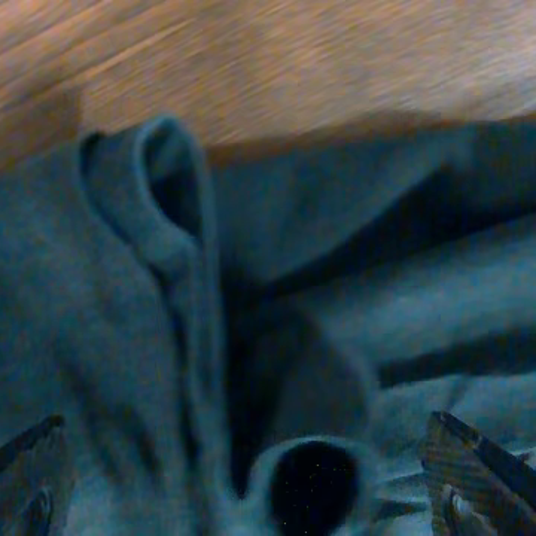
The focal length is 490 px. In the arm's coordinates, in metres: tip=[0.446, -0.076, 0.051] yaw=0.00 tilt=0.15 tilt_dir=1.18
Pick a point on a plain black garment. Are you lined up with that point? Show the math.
Plain black garment: at (244, 313)
Where the gripper would land: (239, 343)
Gap right in the image ≈ 0.002 m
Gap up in the image ≈ 0.007 m
Image right, in the arm's axes = (cos(yaw), sin(yaw)) = (cos(0.00), sin(0.00)) = (1.000, 0.000)
Image up, in the arm's axes = (-sin(yaw), cos(yaw)) = (0.000, 1.000)
Move = gap right × image right + gap up × image up = 0.002 × (1.000, 0.000) + 0.007 × (0.000, 1.000) = (0.002, 0.007) m
Target = tip + move = (0.446, -0.076) + (0.002, 0.007) = (0.448, -0.069) m
Length of the move = √(0.002² + 0.007²) = 0.007 m
Lined up (within 0.02 m)? 0.007 < 0.02, so yes
